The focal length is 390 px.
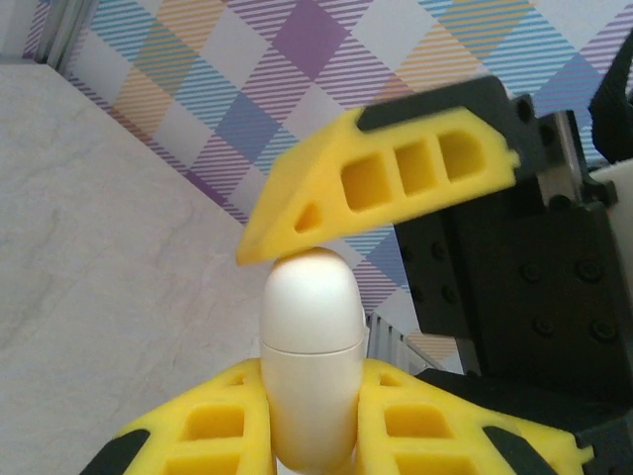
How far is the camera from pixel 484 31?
1.783 ft

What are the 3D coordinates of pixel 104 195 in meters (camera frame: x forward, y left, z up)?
(0.509, 0.273, 0.057)

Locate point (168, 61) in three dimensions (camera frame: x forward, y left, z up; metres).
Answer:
(0.648, 0.239, 0.297)

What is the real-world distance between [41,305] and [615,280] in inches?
16.63

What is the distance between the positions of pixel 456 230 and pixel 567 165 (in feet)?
0.125

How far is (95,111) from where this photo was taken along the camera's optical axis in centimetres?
62.6

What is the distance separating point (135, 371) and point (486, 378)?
341 mm

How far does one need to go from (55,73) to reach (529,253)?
76.0 centimetres

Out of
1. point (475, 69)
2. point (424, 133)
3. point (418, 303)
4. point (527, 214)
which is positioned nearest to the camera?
point (424, 133)

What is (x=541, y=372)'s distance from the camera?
0.384ft

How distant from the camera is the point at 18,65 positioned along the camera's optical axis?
58.2 centimetres

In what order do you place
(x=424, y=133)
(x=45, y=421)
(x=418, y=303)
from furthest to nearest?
(x=45, y=421) → (x=418, y=303) → (x=424, y=133)

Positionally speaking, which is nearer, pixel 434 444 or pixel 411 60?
pixel 434 444

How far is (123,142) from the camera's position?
24.24 inches

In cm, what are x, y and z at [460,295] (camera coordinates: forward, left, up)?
(13.3, -5.1, -1.9)

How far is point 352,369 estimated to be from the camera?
0.071 meters

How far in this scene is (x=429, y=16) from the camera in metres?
0.549

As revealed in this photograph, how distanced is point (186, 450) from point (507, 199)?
0.354 ft

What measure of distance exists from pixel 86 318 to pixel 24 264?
0.079 metres

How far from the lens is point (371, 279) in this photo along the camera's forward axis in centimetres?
73.2

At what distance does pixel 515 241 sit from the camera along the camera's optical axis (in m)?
0.115

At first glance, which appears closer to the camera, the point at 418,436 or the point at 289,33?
the point at 418,436
